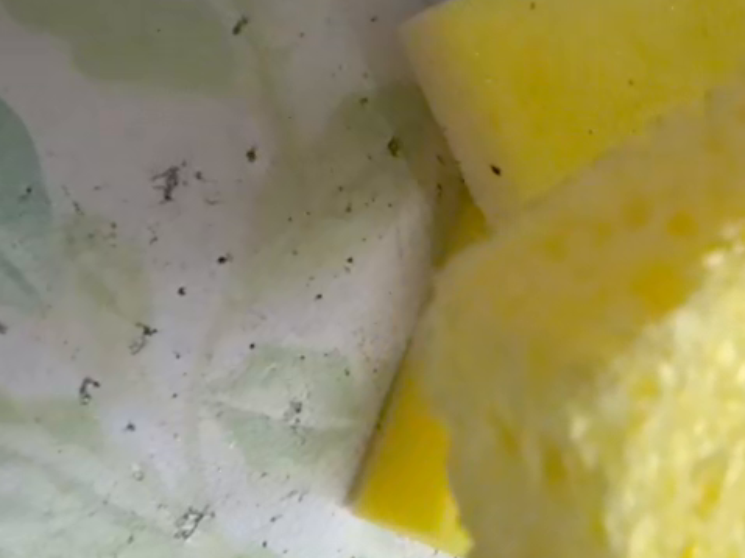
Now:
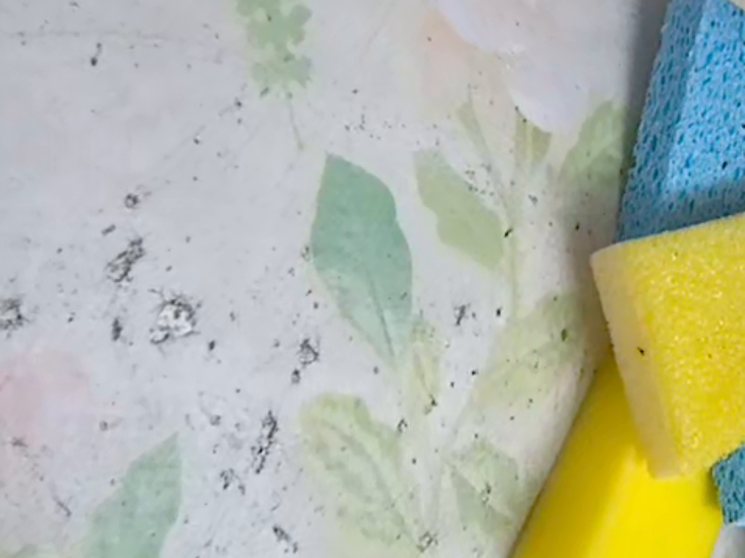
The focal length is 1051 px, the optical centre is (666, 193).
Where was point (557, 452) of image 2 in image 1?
[412, 316]
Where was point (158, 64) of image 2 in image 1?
out of view
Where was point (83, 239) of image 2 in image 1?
out of view
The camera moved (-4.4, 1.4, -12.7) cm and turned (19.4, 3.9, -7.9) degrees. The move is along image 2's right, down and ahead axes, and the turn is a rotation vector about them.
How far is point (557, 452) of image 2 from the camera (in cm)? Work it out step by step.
Match in image 1: (412, 316)
Lens distortion: small, but non-square pixels can throw off triangulation
Depth by eye ≈ 33.7 cm
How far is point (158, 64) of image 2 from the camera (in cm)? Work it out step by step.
Match in image 1: out of view, so can't triangulate
Depth by eye ≈ 21.7 cm
